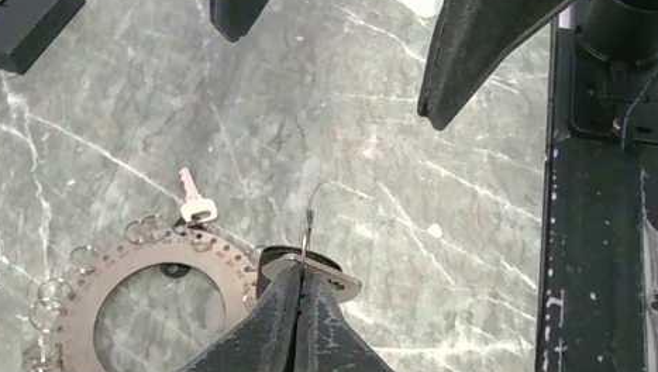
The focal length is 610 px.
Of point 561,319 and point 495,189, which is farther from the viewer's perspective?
point 495,189

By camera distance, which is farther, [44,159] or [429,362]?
[44,159]

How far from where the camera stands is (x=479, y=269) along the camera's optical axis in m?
0.406

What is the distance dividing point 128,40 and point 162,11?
4.3cm

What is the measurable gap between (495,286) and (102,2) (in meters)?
0.437

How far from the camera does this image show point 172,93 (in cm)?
50.6

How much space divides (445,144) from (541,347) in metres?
0.166

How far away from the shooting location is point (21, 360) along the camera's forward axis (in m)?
0.384

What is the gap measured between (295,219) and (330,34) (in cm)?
18.7

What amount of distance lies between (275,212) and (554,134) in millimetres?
219

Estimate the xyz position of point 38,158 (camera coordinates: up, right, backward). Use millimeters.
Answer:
(21, -227, -475)

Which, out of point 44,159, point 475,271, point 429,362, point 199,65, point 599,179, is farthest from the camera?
point 199,65

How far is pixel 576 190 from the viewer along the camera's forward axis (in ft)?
1.425

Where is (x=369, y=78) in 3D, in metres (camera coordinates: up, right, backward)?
(0.088, 0.034, -0.505)

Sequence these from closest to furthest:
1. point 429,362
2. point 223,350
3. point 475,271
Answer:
point 223,350 < point 429,362 < point 475,271

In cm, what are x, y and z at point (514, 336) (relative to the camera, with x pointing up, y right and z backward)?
(-9.5, 11.8, -38.0)

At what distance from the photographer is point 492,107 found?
48.3cm

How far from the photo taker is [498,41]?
0.161 metres

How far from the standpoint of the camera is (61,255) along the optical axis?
1.398 ft

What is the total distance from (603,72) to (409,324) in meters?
0.259

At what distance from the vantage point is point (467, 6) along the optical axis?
0.472ft

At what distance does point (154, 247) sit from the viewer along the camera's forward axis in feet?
1.380

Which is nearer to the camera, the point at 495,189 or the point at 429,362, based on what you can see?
the point at 429,362
